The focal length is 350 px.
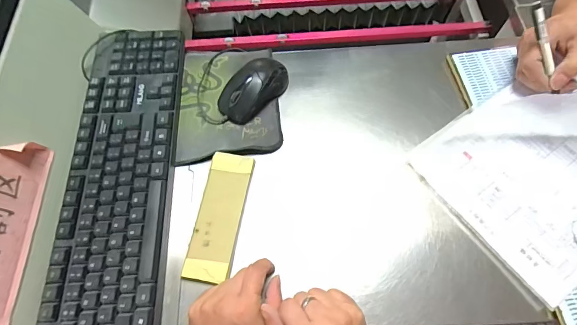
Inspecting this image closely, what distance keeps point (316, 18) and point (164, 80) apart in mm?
583

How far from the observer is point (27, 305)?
36.2cm

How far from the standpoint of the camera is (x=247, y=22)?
3.045 feet

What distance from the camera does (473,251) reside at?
401mm

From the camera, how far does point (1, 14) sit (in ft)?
1.33

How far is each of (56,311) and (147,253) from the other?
0.343 feet

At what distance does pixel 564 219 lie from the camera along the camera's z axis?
39.9cm

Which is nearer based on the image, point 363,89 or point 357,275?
point 357,275

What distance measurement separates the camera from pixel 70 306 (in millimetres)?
366

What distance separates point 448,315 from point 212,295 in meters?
0.25

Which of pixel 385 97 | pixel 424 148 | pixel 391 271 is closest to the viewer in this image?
pixel 391 271

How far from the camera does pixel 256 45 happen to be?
2.154 feet

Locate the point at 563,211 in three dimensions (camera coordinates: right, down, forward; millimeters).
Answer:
(315, 56, 402)

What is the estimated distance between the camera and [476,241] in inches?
15.94

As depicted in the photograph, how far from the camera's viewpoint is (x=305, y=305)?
0.34 meters

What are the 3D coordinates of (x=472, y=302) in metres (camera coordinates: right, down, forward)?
(0.201, 0.153, 0.383)

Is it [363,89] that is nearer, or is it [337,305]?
[337,305]

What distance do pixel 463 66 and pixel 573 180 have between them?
0.20 m

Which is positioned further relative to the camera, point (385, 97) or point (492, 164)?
point (385, 97)

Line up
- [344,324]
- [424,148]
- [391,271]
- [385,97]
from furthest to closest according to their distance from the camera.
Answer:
[385,97] > [424,148] > [391,271] > [344,324]

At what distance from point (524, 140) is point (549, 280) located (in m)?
0.17

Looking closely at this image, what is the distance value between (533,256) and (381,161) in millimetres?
194

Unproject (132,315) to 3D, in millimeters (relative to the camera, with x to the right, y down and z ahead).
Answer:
(-160, 157, 361)
